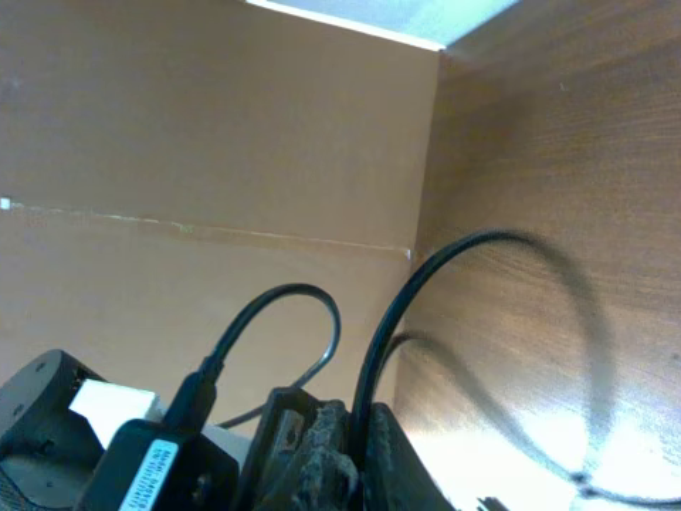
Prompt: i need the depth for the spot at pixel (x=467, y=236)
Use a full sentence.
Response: The camera is separated from the spot at pixel (x=467, y=236) by 30.5in.

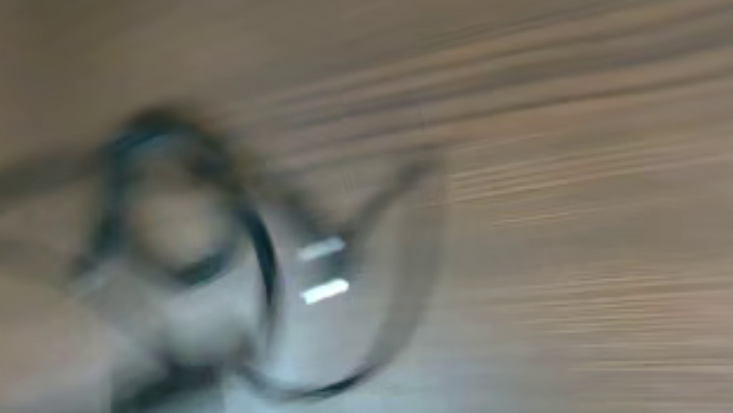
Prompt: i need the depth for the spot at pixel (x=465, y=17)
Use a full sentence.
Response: The camera is separated from the spot at pixel (x=465, y=17) by 11.1in.

